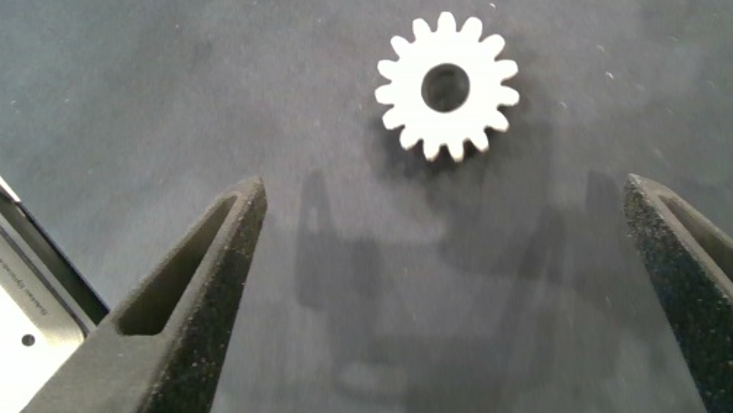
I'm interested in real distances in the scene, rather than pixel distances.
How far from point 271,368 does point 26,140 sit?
0.139 metres

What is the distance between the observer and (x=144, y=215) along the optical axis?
0.198 m

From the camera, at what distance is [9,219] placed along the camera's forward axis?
0.991 feet

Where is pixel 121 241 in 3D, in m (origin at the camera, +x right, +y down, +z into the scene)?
(-0.101, 0.015, 0.203)

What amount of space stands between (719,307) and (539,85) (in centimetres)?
9.3

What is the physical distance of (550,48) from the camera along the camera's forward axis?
5.91 inches

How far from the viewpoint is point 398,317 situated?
0.179 metres

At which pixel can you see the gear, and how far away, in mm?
(448, 91), 145 mm

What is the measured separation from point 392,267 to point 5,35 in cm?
18.1

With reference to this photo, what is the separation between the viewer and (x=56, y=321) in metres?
0.288

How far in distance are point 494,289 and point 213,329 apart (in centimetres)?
10.7

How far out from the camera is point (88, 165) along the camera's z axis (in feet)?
0.659

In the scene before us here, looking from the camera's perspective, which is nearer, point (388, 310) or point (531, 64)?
point (531, 64)

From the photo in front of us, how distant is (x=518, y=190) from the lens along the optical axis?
0.526ft

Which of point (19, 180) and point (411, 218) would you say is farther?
point (19, 180)

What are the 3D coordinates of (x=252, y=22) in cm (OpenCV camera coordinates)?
(-4.0, -6.6, 17.4)

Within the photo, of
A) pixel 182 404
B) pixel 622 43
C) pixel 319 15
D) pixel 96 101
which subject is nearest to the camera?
pixel 182 404

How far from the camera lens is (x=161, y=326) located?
0.089m
